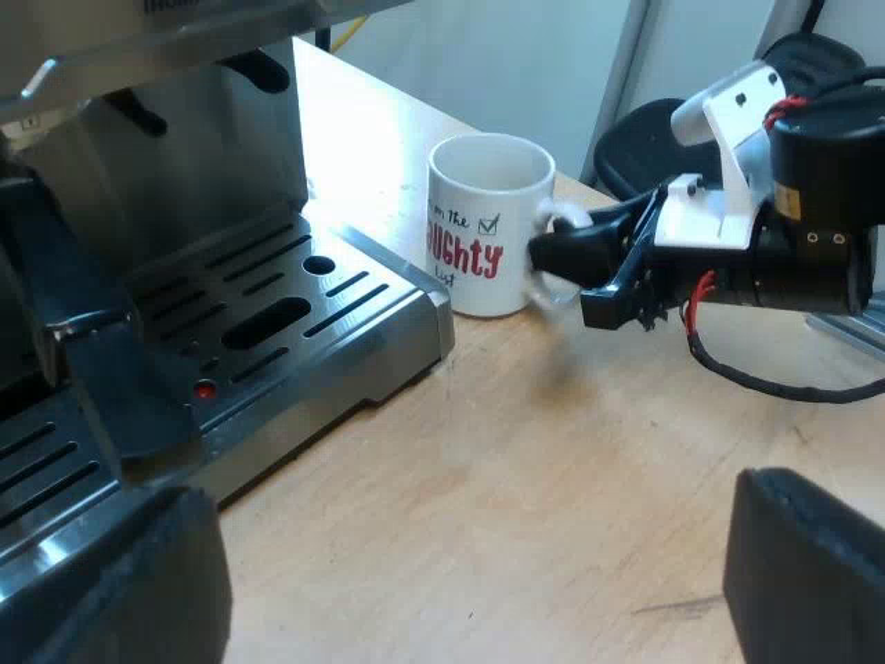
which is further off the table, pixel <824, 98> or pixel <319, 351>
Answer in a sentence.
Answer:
The one that's higher is pixel <824, 98>.
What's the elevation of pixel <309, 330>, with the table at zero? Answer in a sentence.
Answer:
Pixel <309, 330> is 5.6 cm above the table.
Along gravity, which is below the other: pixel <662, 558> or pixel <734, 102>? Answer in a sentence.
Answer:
Of pixel <662, 558> and pixel <734, 102>, pixel <662, 558> is lower.
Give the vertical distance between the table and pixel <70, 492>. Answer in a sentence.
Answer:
Pixel <70, 492> is 5.7 cm above the table.
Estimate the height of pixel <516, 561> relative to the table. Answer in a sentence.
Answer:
Pixel <516, 561> is 0.0 cm above the table.
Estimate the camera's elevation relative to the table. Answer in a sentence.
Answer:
The camera is 35.6 cm above the table.
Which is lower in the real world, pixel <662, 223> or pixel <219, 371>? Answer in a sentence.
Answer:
Of pixel <662, 223> and pixel <219, 371>, pixel <219, 371> is lower.
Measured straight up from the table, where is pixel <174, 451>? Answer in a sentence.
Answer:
Measured up from the table, pixel <174, 451> is at 19.0 cm.
